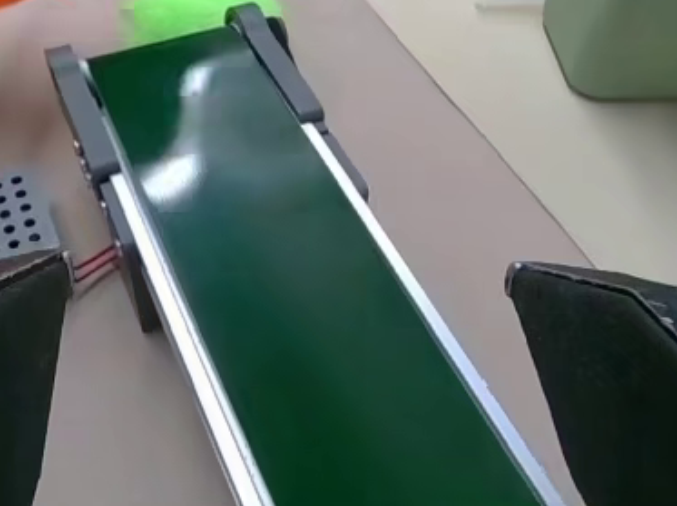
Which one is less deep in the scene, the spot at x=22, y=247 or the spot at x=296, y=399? The spot at x=296, y=399
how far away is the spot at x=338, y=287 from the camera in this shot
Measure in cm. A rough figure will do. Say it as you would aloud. Twenty-eight centimetres
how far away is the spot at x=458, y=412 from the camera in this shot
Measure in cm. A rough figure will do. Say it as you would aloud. Twenty-five centimetres
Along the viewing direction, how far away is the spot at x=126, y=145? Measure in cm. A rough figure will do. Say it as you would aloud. Thirty-one centimetres
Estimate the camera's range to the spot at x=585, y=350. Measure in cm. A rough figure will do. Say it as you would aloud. Nine centimetres
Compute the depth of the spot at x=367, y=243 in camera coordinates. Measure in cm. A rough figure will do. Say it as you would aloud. Twenty-nine centimetres
